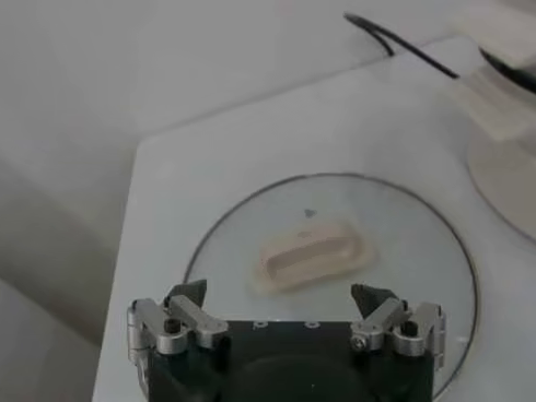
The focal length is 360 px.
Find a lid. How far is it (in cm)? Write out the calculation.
Position in the image: (410, 260)
Opposite edges: (220, 220), (475, 311)
Apparent size = √((475 − 220)² + (311 − 220)²) = 271 px
Real size ≈ 26.9 cm
Distance = focal length × real size / apparent size = 360 × 26.9 / 271 = 35.7 cm
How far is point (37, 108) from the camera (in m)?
0.532
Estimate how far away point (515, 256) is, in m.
0.307
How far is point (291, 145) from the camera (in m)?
0.492
